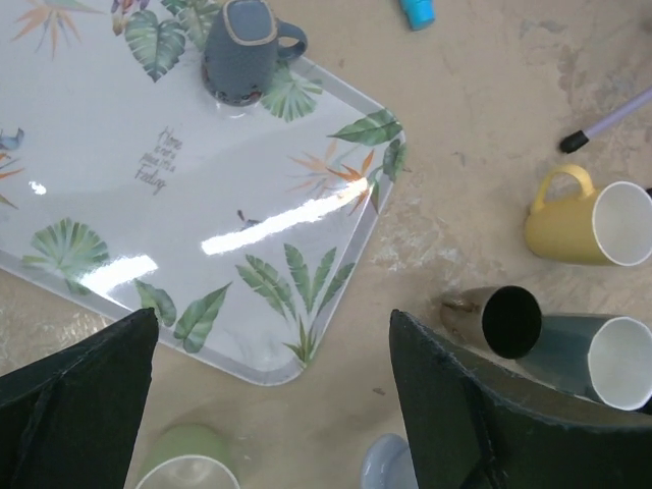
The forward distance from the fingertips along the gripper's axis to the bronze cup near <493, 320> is 16.3cm.
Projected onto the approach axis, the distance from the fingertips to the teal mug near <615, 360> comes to 11.8cm.
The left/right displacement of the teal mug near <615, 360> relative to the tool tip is 31.9cm to the right.
